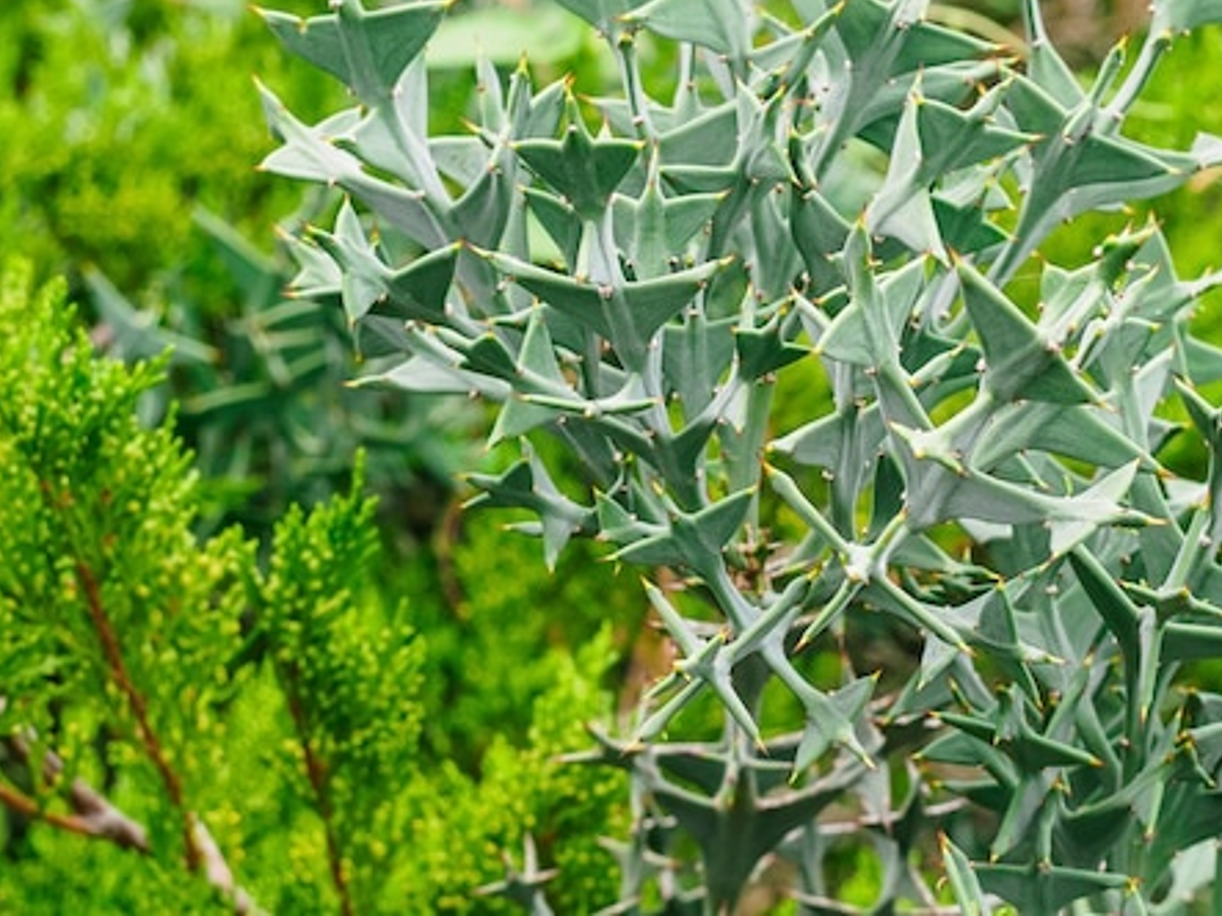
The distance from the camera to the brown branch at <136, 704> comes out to 65 cm.
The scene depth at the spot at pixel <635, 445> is 59 cm.
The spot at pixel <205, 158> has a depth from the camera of 85 cm.
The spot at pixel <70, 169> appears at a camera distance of 84 cm.
